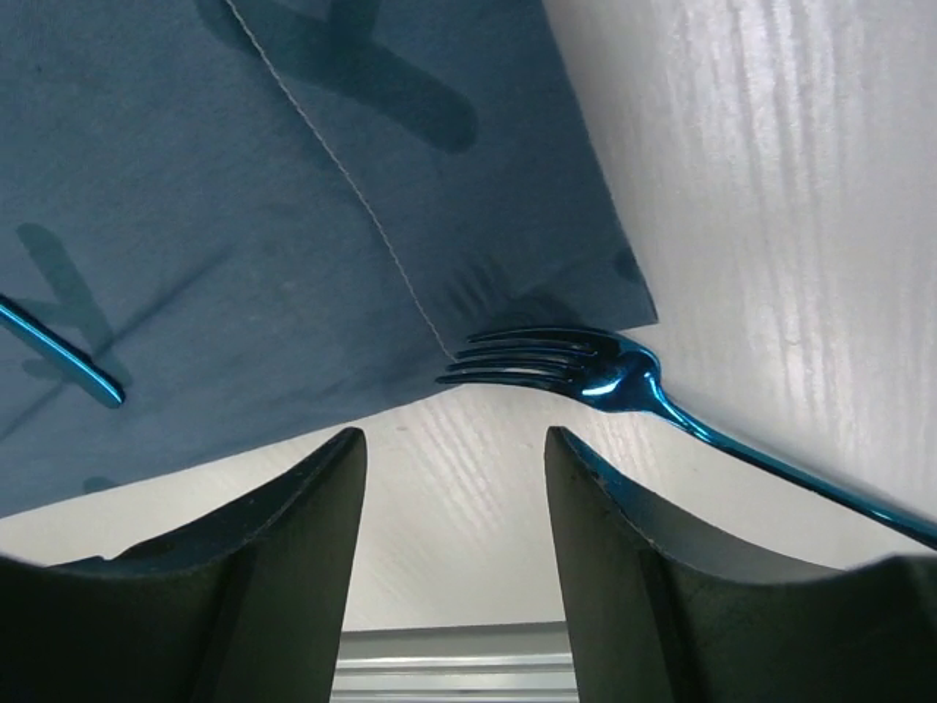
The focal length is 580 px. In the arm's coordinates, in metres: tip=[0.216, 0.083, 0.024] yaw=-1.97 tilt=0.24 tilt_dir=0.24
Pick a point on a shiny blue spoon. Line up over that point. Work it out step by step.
Shiny blue spoon: at (18, 321)
Spot straight below the gripper: (462, 393)
Gap right in the image ≈ -0.130 m
Gap up in the image ≈ 0.012 m
Image right, in the arm's axes = (cos(yaw), sin(yaw)) = (cos(-1.97), sin(-1.97)) = (-0.389, -0.921)
Image up, in the arm's axes = (-sin(yaw), cos(yaw)) = (0.921, -0.389)
Move = gap right × image right + gap up × image up = -0.130 × (-0.389, -0.921) + 0.012 × (0.921, -0.389) = (0.062, 0.115) m
Goal = tip + move = (0.216, 0.083) + (0.062, 0.115) = (0.278, 0.198) m
Length of the move = √(0.062² + 0.115²) = 0.131 m
Already lined up (within 0.02 m)? 0.131 ≥ 0.02, so no
